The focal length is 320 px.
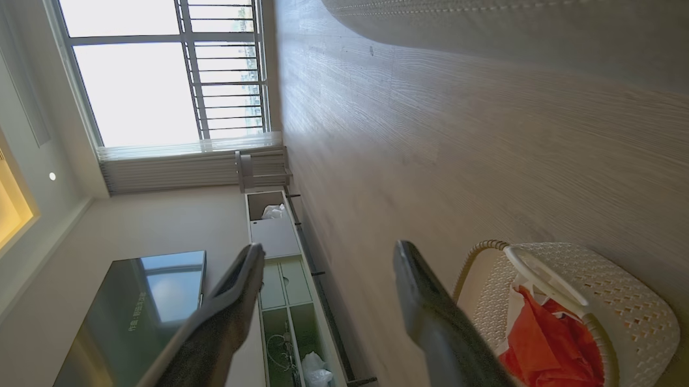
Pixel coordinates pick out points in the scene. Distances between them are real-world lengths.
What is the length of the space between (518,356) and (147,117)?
3.88m

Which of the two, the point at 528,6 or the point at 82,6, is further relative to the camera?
the point at 82,6

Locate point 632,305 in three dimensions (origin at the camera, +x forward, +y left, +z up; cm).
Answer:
(33.7, -29.6, -11.6)

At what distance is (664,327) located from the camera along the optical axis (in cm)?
33.8

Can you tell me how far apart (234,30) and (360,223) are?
2745mm

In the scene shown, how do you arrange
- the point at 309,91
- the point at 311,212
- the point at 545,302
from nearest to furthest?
the point at 545,302, the point at 309,91, the point at 311,212

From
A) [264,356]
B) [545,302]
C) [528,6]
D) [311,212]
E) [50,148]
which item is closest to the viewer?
[528,6]

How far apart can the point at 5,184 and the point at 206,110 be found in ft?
6.14

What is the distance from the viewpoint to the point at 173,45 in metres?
3.13

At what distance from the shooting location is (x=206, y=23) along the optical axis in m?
3.09

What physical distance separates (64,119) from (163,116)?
0.89 m

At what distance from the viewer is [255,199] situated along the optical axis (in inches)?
106.00

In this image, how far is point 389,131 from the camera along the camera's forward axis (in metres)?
1.01

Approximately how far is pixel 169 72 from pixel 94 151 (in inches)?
44.30

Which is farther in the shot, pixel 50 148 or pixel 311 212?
pixel 50 148

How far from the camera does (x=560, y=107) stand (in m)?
0.48

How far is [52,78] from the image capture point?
2.75 m

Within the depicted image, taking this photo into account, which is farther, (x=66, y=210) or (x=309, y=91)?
(x=66, y=210)

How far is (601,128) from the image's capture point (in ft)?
1.40

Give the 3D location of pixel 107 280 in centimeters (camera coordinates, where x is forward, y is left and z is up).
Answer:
(223.0, 173.4, -63.8)

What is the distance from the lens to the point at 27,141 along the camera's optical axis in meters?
2.61

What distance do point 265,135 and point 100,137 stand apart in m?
1.79

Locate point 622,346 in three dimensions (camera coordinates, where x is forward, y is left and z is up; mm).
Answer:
(293, -250, -137)
